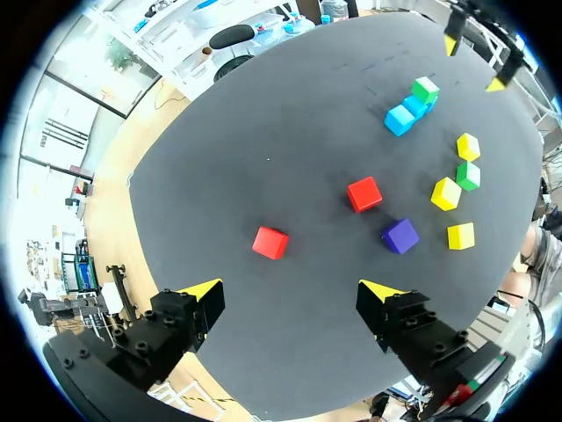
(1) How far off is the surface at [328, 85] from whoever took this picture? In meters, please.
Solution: I'd estimate 0.251 m.
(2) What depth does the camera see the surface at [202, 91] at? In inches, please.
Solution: About 44.6 in.
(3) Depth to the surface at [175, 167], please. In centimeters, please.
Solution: I'd say 30.3 cm.
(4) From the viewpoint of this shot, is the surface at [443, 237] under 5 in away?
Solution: No
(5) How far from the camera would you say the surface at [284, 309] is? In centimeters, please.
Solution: 22.3 cm, roughly.
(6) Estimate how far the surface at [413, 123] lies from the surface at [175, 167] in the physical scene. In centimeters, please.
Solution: I get 42.6 cm.
